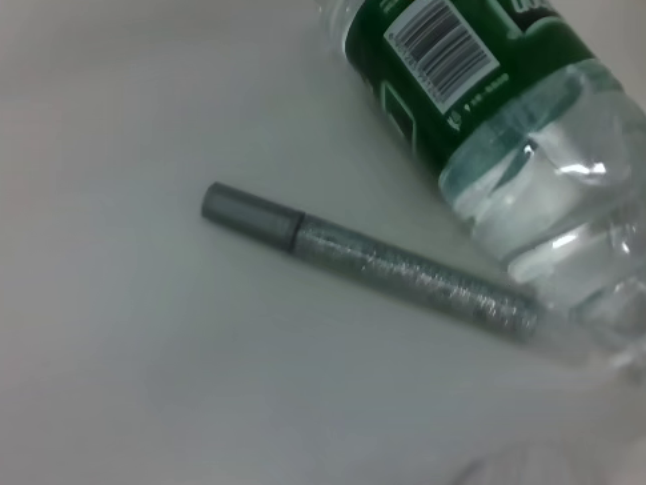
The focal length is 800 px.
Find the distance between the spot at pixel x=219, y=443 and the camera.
24.0cm
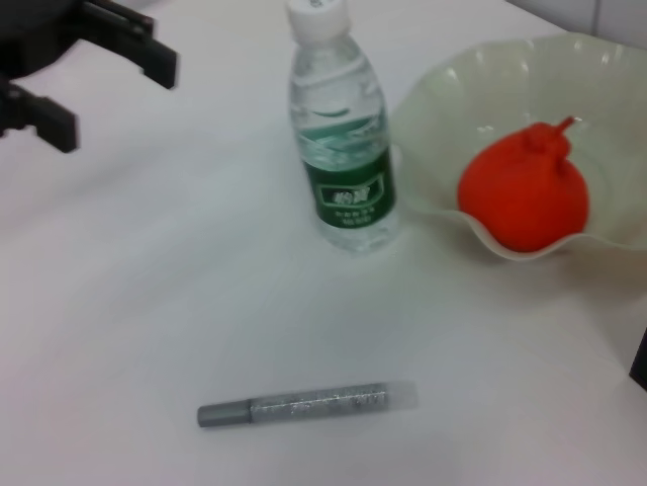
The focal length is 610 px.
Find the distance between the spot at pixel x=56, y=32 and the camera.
35.6cm
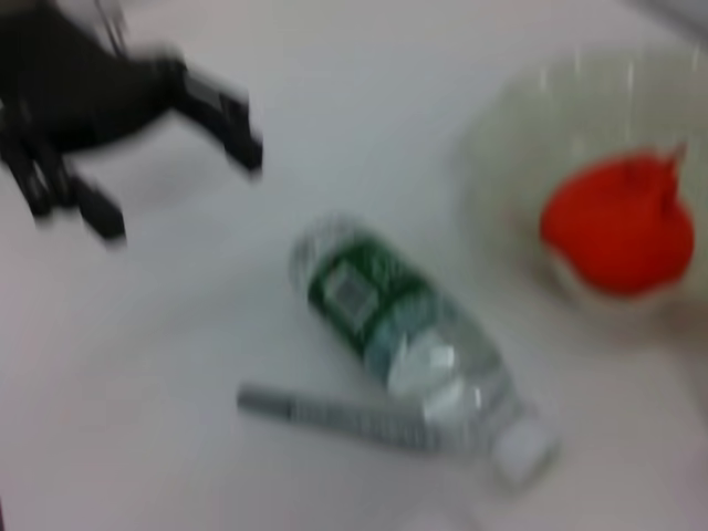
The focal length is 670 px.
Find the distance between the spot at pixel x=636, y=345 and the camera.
36.9cm
